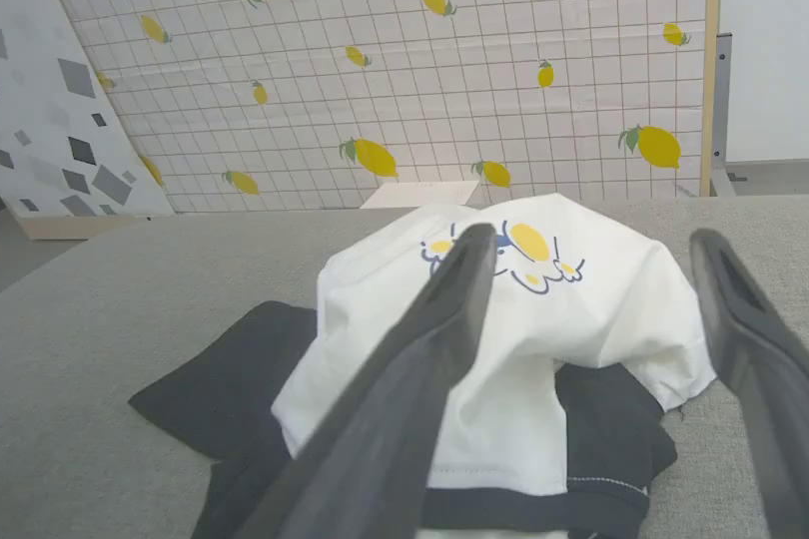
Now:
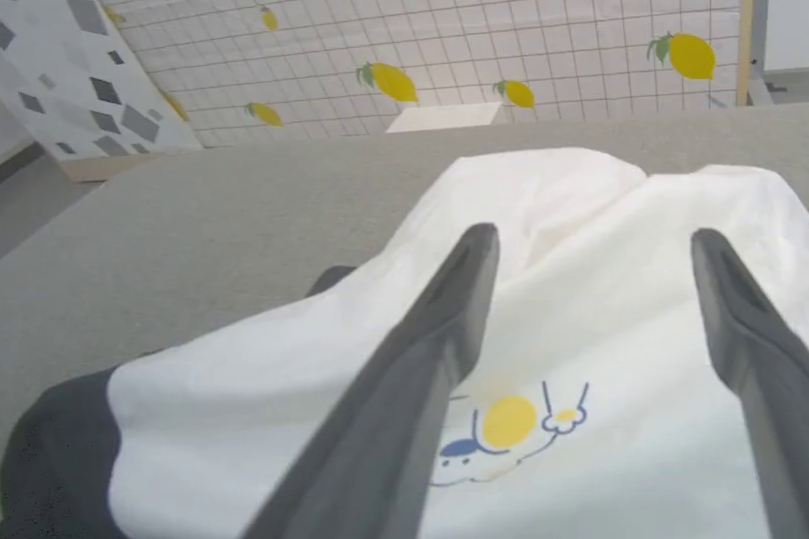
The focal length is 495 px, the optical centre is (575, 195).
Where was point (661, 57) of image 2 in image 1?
[631, 146]
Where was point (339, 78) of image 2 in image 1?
[321, 151]
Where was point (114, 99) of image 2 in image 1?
[89, 159]
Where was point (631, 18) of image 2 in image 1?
[604, 111]
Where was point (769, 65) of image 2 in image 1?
[730, 157]
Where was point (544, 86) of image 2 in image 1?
[521, 168]
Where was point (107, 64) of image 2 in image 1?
[89, 125]
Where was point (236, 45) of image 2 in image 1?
[223, 115]
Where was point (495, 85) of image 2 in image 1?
[474, 165]
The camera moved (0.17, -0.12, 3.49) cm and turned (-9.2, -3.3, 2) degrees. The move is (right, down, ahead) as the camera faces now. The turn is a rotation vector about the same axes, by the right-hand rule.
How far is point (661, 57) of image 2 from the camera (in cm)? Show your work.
Same point in image 1: (631, 146)
Lens distortion: small
Corrected for the turn = (631, 146) rotated by (9.2, 3.3, -2) degrees = (659, 60)
Parallax in y = 60 - 57 = 3 px, too small to triangulate
Depth by eye ≈ 88.3 cm
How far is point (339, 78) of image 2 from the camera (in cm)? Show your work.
Same point in image 1: (321, 151)
Lens distortion: small
Corrected for the turn = (321, 151) rotated by (9.2, 3.3, -2) degrees = (347, 80)
Parallax in x = 347 - 339 = 8 px, too small to triangulate
Depth by eye ≈ 101.3 cm
